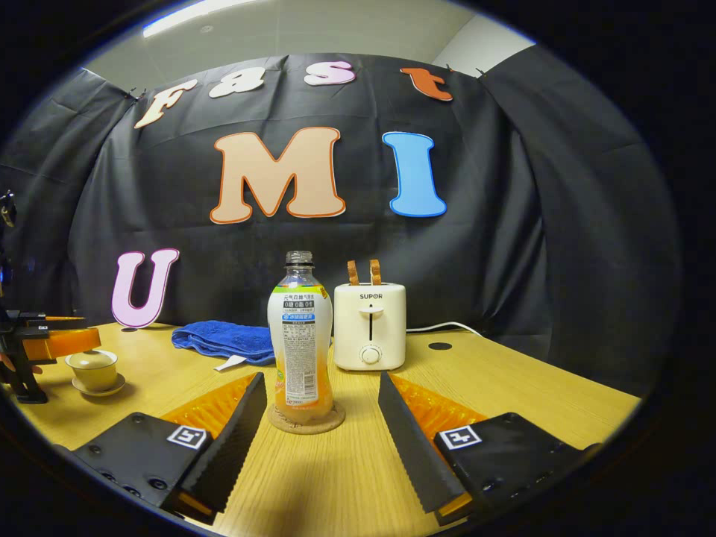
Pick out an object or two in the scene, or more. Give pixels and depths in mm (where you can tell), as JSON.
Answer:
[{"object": "water bottle", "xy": [300, 335]}, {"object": "toaster", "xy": [370, 326], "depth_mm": 400}, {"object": "table", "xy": [521, 403]}]

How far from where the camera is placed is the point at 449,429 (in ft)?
0.26

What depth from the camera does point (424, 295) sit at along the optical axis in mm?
663

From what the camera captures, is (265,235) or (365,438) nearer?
(365,438)

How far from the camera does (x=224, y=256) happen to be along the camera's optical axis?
2.067 ft

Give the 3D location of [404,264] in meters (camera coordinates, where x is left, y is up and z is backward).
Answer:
(-0.130, 0.013, -0.662)

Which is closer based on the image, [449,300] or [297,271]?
[297,271]

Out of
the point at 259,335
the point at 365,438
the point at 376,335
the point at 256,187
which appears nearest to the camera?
the point at 365,438

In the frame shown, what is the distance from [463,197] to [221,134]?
80.5 centimetres

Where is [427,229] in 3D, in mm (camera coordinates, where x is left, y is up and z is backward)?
(-201, 126, -660)

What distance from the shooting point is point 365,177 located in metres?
0.64

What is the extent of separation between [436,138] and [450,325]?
67.0cm

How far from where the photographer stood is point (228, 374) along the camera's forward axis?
0.35m

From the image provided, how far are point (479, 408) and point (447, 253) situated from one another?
490mm

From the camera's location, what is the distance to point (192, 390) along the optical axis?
0.864 ft

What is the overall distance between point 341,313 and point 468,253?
0.44 m

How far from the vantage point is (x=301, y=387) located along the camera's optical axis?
218 mm

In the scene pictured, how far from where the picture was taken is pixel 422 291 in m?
0.66
